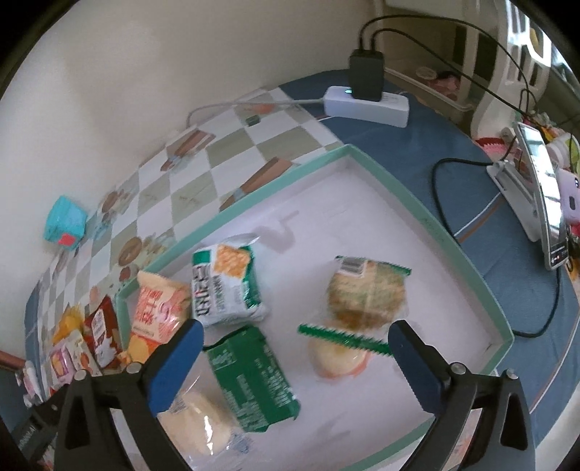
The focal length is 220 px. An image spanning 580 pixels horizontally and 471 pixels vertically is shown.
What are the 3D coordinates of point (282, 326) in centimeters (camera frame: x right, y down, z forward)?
(-0.9, 5.5, 16.7)

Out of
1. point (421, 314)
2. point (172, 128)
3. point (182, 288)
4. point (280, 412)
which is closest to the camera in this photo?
point (280, 412)

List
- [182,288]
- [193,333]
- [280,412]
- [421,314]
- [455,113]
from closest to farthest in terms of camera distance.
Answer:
[193,333], [280,412], [421,314], [182,288], [455,113]

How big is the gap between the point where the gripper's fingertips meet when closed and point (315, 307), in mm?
42

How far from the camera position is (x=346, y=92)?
0.776 feet

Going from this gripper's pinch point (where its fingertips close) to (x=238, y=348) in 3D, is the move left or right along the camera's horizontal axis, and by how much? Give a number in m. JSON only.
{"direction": "left", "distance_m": 0.039}

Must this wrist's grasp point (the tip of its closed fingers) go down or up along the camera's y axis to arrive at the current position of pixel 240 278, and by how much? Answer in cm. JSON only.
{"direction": "up", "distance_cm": 2.0}

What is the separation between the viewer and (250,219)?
209mm

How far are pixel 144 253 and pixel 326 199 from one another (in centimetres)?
22.2

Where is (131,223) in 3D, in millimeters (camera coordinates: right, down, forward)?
(-240, -48, 263)

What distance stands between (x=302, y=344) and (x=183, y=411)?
4.11 inches

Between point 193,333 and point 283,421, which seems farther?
point 283,421

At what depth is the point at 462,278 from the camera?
0.463 feet

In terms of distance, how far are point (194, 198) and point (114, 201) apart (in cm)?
22.0

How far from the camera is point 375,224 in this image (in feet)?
0.608

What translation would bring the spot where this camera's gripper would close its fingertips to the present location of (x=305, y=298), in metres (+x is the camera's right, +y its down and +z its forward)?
(0.008, -0.003, 0.043)

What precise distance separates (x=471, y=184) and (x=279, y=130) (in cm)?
25.0

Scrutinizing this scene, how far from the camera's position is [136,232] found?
0.251m

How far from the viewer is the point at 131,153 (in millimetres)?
304

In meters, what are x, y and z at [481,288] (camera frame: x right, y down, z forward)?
(0.141, 0.025, 0.122)

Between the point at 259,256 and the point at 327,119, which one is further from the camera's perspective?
the point at 327,119

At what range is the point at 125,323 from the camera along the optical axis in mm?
174

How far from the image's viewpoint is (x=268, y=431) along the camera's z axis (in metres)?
0.134

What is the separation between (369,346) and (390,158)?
19.8 cm

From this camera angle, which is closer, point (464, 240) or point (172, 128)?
point (464, 240)

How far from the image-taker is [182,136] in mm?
308

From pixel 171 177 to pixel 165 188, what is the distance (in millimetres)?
21
